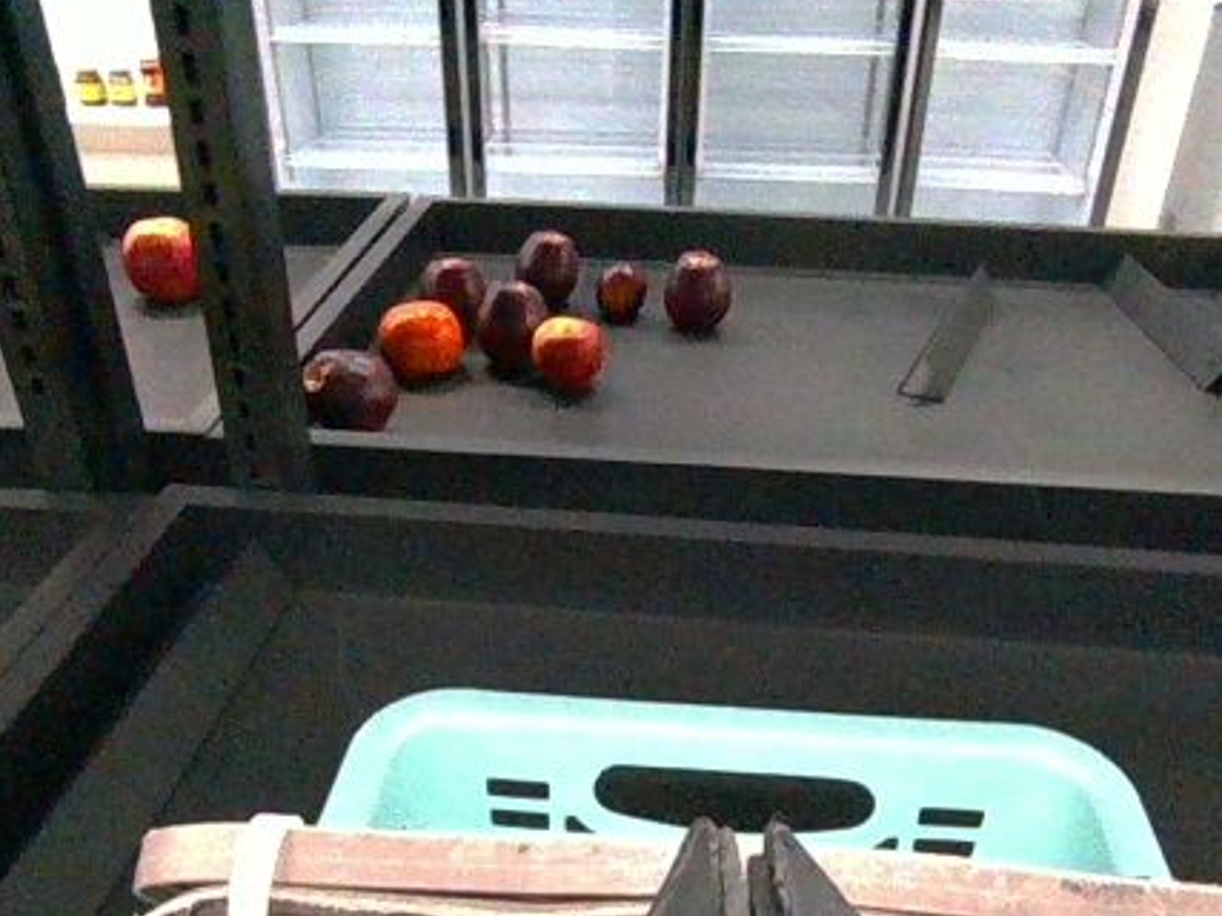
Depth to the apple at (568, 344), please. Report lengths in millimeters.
1133
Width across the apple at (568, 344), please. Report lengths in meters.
0.071
